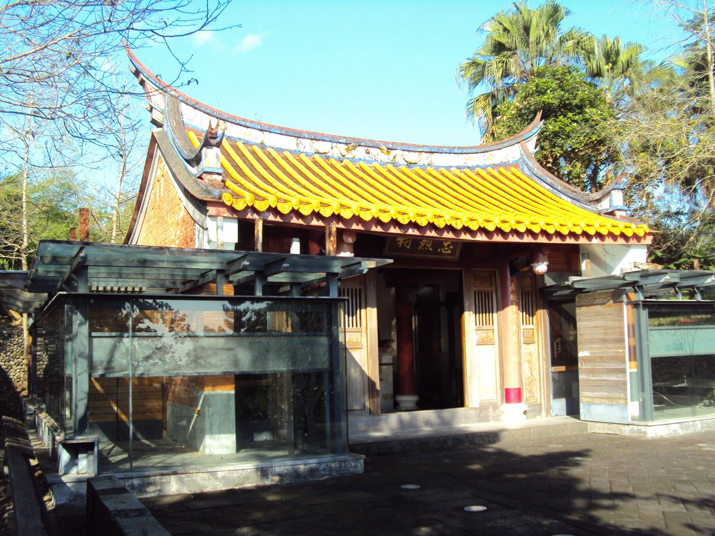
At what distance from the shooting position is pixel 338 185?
31.8 ft

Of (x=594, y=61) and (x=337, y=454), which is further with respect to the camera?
(x=594, y=61)

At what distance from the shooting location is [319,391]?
7117mm

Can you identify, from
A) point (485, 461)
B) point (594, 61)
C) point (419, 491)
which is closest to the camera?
point (419, 491)

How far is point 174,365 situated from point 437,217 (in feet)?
12.7

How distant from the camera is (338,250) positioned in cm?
870

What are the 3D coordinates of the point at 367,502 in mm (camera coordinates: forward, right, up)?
(5895, 91, -2048)

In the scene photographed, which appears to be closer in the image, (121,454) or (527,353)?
(121,454)

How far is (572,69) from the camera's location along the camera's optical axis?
17156 mm

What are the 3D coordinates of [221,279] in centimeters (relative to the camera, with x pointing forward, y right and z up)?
(691, -139, -12)

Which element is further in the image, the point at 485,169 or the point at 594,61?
the point at 594,61

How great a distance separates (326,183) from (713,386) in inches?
272

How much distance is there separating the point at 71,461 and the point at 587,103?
1450 cm

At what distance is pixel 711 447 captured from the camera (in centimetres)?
858

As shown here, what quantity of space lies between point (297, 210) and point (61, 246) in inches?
111

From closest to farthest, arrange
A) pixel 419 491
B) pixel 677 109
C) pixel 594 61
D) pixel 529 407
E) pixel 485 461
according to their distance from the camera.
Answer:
pixel 419 491
pixel 485 461
pixel 529 407
pixel 677 109
pixel 594 61

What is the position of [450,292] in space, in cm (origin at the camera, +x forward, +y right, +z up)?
(1326, 183, -48)

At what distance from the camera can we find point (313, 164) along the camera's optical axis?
10578 millimetres

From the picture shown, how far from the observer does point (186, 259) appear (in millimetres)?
6445

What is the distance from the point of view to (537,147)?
16031 millimetres

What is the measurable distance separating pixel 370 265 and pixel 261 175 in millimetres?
2816

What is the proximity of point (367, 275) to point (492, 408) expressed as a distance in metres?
3.00

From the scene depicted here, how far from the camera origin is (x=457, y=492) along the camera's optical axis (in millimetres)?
6277
